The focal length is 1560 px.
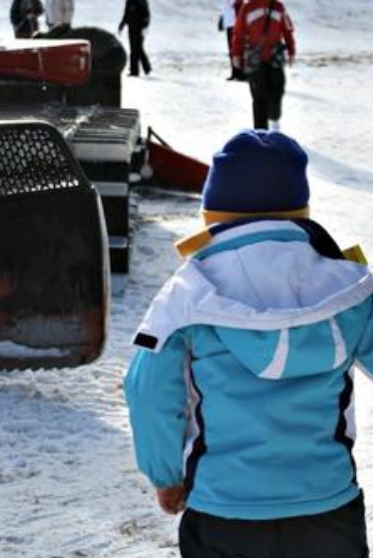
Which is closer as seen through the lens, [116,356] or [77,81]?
[116,356]

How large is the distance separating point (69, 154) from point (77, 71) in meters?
4.02

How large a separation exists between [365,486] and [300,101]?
47.1ft

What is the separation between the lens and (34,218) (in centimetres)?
607

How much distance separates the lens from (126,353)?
22.9ft

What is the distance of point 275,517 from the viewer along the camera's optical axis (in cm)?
289

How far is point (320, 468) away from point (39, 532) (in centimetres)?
200

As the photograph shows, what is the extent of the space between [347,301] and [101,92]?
7822mm

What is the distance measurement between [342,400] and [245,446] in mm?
231

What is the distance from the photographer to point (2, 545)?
4.64m

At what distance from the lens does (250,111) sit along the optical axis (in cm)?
1781

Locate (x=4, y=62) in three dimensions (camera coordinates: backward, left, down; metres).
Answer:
(-9.75, 1.14, -1.35)

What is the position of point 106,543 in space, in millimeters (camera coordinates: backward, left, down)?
(-4692, 241, 797)

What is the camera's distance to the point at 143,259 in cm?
905

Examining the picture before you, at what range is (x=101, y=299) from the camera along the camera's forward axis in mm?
6067

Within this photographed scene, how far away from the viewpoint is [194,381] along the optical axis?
2952 mm

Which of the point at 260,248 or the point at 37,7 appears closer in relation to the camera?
the point at 260,248

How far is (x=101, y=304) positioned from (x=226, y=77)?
659 inches

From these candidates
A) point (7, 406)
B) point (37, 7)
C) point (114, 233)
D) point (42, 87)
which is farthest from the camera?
point (37, 7)

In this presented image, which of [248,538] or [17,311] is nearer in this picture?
[248,538]

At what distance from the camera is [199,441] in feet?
9.65

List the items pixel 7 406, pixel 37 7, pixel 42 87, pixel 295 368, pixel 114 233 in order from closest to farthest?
pixel 295 368 → pixel 7 406 → pixel 114 233 → pixel 42 87 → pixel 37 7

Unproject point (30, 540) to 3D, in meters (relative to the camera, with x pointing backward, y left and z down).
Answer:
(-4.69, 0.47, 0.79)
